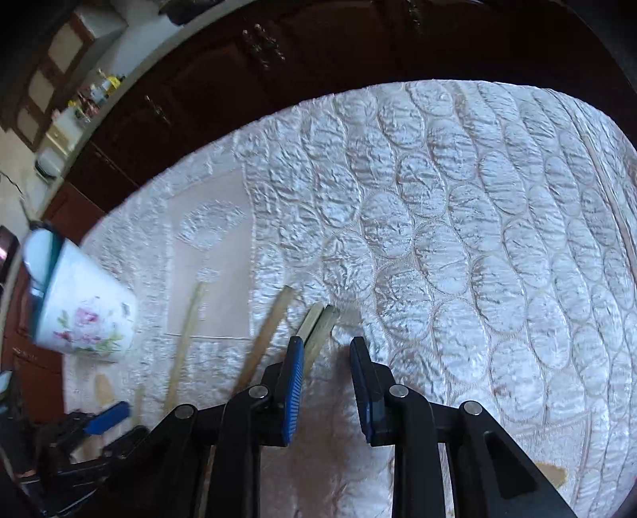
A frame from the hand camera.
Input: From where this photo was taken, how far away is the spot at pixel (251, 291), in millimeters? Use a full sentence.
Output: From where the picture was taken, the spot at pixel (251, 291) is about 162 mm away.
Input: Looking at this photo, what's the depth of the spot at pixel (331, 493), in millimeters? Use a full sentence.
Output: The spot at pixel (331, 493) has a depth from the camera of 94 mm.
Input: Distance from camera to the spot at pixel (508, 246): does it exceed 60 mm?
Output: yep
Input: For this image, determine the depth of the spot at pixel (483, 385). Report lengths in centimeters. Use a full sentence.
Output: Along the camera's viewing axis, the spot at pixel (483, 385) is 9.5 cm out.
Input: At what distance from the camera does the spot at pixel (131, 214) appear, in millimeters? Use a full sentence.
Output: The spot at pixel (131, 214) has a depth from the camera of 217 mm.
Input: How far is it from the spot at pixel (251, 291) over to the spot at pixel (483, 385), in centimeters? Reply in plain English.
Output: Straight-line distance, the spot at pixel (251, 291) to the spot at pixel (483, 385): 15.1 cm.
